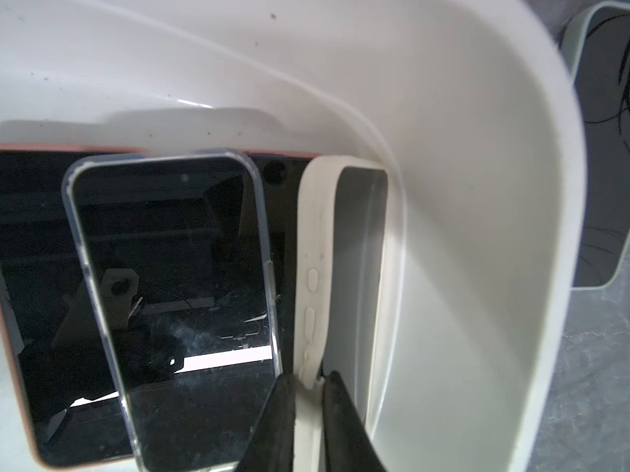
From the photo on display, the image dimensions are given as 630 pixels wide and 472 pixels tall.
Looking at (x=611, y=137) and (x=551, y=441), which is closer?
(x=611, y=137)

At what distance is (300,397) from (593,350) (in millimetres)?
255

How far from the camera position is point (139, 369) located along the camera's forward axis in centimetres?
11.9

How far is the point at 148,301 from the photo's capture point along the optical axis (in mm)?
114

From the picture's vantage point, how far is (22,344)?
10.8 cm

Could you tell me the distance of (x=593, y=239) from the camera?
175 millimetres

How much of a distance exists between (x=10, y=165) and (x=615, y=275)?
1.086 feet

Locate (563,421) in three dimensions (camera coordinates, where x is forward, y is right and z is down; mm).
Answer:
(220, 201, 140)

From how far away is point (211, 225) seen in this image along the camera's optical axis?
0.110m

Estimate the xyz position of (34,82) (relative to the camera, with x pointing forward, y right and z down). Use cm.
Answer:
(9.1, -10.0, -5.1)

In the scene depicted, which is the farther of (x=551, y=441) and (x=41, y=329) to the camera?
(x=551, y=441)

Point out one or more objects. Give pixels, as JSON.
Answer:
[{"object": "storage box", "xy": [511, 203]}]

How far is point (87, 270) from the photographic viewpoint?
105mm

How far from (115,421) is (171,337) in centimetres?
5.2

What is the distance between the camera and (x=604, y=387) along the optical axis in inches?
8.69

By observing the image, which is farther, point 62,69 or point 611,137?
point 611,137

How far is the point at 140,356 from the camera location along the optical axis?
4.66 inches

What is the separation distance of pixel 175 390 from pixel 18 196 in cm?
9.5
